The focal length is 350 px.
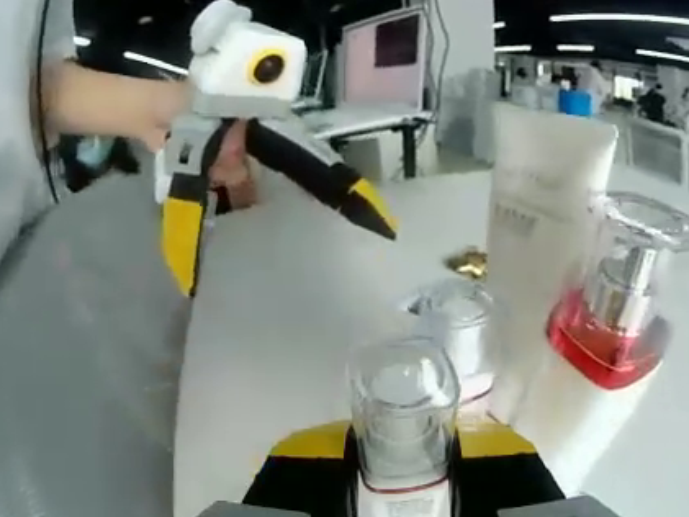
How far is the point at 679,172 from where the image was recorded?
108.7cm

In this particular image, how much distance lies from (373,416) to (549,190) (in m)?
0.095

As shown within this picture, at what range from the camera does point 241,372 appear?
0.268m

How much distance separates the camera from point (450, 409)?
8.1cm

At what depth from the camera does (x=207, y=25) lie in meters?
0.178

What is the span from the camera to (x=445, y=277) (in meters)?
0.358

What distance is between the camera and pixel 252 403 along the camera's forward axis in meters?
0.237

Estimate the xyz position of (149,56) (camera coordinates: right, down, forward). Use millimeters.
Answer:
(-3022, -2946, 3901)

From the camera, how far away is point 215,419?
224 mm

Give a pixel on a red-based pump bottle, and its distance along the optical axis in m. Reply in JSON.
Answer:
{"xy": [616, 308], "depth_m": 0.073}

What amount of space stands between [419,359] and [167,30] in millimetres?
5574

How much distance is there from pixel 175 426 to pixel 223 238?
358mm

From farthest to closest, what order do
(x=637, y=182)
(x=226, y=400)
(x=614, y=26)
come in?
(x=614, y=26) → (x=637, y=182) → (x=226, y=400)

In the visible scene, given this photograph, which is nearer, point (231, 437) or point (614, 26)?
point (231, 437)

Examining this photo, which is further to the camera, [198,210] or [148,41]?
[148,41]

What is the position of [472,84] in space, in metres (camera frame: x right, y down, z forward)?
(1.481, -2.178, 3.675)

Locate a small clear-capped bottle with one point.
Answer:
(403, 429)

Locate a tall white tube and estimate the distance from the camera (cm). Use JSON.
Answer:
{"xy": [547, 215], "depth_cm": 10.9}

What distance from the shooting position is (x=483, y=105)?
3.566 meters

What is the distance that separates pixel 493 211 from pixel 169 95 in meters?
0.250
